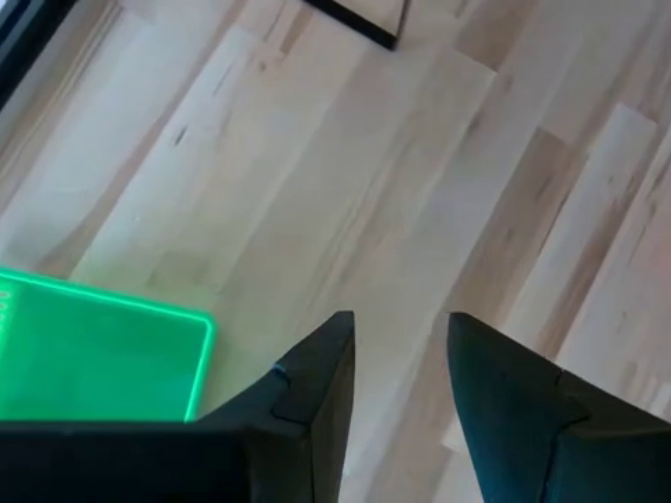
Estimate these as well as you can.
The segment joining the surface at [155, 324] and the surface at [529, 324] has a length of 10 inches.
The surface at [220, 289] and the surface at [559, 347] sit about 9 inches from each other.
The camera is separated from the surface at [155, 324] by 12 inches.
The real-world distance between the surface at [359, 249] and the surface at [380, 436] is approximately 5 inches.
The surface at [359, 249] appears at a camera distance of 12 inches.
